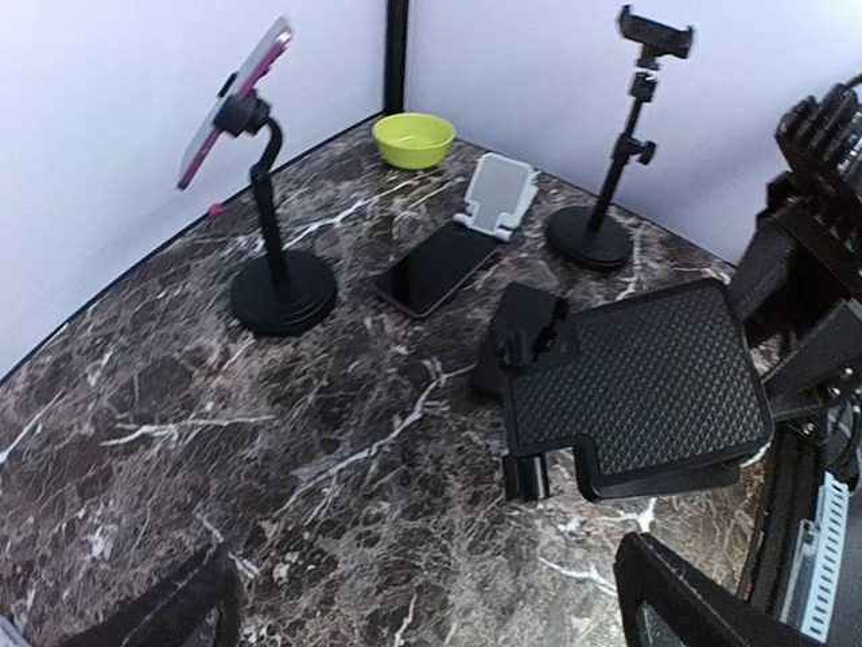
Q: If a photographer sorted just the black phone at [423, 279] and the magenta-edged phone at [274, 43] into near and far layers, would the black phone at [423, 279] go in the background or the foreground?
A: The background.
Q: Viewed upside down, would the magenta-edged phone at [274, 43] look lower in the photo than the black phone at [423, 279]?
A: Yes.
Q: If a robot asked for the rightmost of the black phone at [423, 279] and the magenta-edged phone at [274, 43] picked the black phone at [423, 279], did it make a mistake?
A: No.
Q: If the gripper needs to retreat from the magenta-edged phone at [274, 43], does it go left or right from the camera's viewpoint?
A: Right.
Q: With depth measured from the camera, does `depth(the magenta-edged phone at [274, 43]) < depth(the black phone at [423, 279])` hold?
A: Yes.
